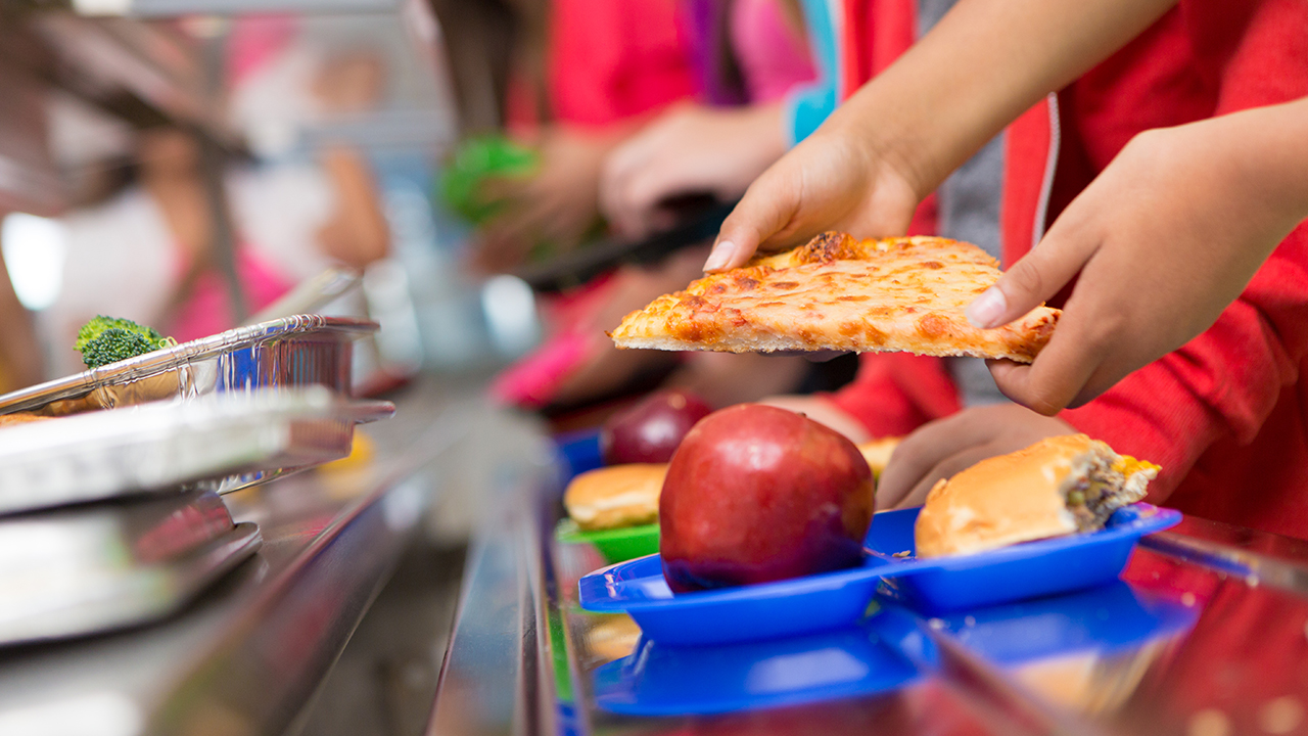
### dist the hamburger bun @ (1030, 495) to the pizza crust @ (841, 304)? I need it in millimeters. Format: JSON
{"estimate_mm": 108}

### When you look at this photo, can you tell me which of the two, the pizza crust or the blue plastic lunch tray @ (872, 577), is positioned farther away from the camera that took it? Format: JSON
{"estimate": "pizza crust"}

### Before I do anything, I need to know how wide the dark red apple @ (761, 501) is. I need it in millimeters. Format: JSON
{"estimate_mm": 73}

